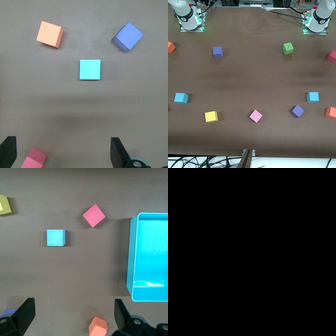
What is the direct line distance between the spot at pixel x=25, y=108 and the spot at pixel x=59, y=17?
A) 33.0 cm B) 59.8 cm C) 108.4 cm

A

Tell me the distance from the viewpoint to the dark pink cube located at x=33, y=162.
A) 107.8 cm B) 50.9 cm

B

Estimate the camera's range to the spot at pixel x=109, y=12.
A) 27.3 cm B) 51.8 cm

B

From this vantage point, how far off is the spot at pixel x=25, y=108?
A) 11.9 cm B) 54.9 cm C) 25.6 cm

B

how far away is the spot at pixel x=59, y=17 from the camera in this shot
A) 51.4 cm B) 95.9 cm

A

